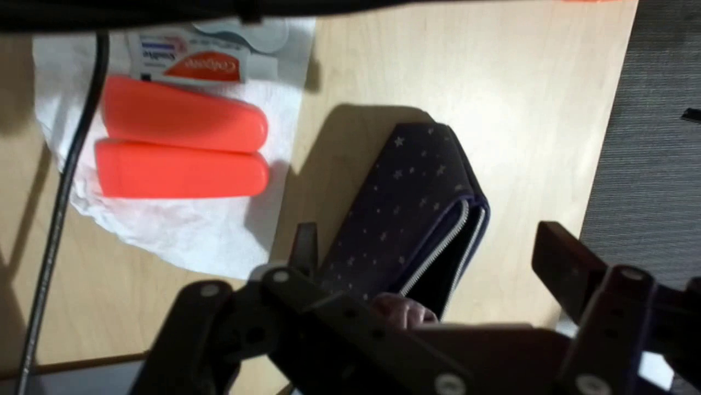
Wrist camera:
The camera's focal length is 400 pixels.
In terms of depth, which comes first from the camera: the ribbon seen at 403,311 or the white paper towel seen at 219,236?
ribbon

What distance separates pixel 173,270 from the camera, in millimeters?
343

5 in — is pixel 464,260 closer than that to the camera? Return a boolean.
False

